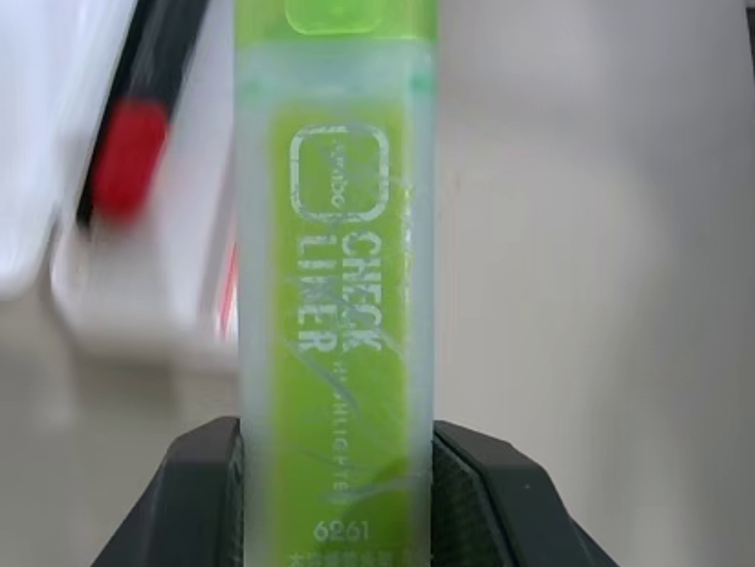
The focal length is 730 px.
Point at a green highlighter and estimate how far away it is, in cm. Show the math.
Position in the image: (334, 22)
Endpoints: (240, 305), (433, 305)
Span in the image = 433 - 240 = 193 px
Real span ≈ 2.3 cm
Distance from the camera = focal length * real span / span in the image = 730 * 2.3 / 193 = 8.7 cm
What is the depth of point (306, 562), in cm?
9.0
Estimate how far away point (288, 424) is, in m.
0.089
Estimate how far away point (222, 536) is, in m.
0.068
